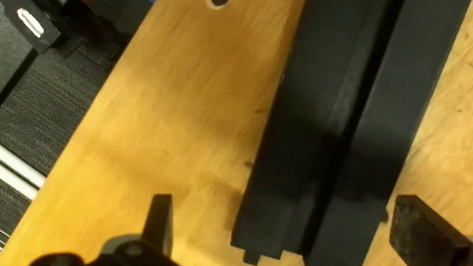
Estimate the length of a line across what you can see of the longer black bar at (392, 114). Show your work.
Physical size ≈ 2.4 cm
Endpoints: (367, 104), (418, 125)
Size in pixels = √((418 - 367)² + (125 - 104)²) = 55 px
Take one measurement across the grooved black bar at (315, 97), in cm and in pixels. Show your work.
Physical size ≈ 3.5 cm
Endpoints: (281, 84), (351, 111)
Size in pixels = √((351 - 281)² + (111 - 84)²) = 75 px
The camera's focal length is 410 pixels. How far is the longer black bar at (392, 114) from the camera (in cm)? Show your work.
Distance = focal length · physical size / size in pixels = 410 · 2.4 / 55 = 17.9 cm
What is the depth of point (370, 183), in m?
0.189
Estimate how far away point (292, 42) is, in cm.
18.5
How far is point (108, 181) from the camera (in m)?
0.219
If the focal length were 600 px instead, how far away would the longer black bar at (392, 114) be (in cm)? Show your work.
Distance = focal length · physical size / size in pixels = 600 · 2.4 / 55 = 26.2 cm
